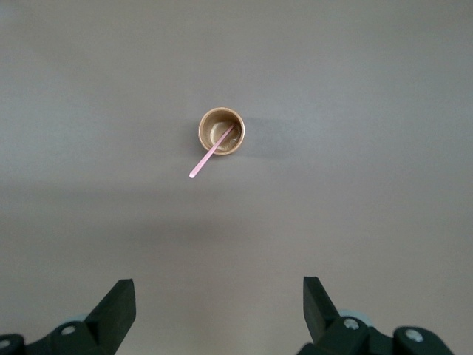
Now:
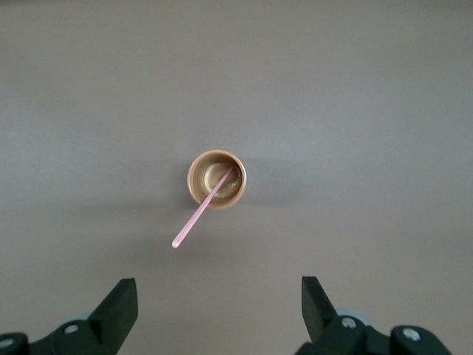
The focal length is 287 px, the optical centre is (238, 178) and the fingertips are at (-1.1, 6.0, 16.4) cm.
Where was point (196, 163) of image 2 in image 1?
[204, 118]
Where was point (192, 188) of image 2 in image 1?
[202, 138]
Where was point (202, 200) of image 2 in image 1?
[209, 150]
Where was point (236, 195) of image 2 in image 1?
[236, 146]
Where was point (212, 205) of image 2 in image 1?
[215, 156]
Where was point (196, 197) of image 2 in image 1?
[205, 145]
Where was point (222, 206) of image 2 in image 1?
[225, 153]
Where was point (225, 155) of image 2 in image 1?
[228, 112]
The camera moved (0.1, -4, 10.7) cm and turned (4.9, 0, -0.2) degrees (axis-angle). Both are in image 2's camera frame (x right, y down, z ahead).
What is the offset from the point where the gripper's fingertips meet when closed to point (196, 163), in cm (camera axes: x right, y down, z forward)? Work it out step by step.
Match in image 1: (204, 118)
Lens distortion: small
Without the rotation = (204, 118) rotated by (-4.9, 0, 0.2) degrees = (205, 143)
Shift in y = 143 - 163 = -20 px
Pixels from centre = 143 - 178 = -35 px
Depth = (focal length * move down - pixels from centre * move ahead) / shift = (287 * (-4) - (-35) * 10.7) / (-20) = (-1148 - (-374.5)) / (-20) = -773.5 / (-20) = 38.7 cm
Right of the camera = (x - centre x) * depth / focal length = (196 - 238) * 38.7 / 287 = -5.7 cm
Down from the camera = (y - centre y) * depth / focal length = (163 - 178) * 38.7 / 287 = -2.0 cm
From the fingertips = (right, down, depth) - fingertips = (-5.7, -2.0, 38.7) - (-1.1, 6.0, 16.4) = (-4.6, -8.0, 22.3) cm
Is that point where the fingertips would close? no
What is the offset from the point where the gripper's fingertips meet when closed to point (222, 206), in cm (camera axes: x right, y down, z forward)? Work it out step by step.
Match in image 1: (225, 153)
Lens distortion: small
Without the rotation = (225, 153) rotated by (-4.9, 0, 0.2) degrees = (225, 178)
Shift in y = 178 - 206 = -28 px
Pixels from centre = 178 - 178 = 0 px
Depth = (focal length * move down - pixels from centre * move ahead) / shift = (287 * (-4) - 0 * 10.7) / (-28) = (-1148 - 0) / (-28) = -1148 / (-28) = 41.0 cm
Right of the camera = (x - centre x) * depth / focal length = (222 - 238) * 41.0 / 287 = -2.3 cm
Down from the camera = (y - centre y) * depth / focal length = (206 - 178) * 41.0 / 287 = 4.0 cm
From the fingertips = (right, down, depth) - fingertips = (-2.3, 4.0, 41.0) - (-1.1, 6.0, 16.4) = (-1.2, -2.0, 24.6) cm
Is that point where the fingertips would close? no
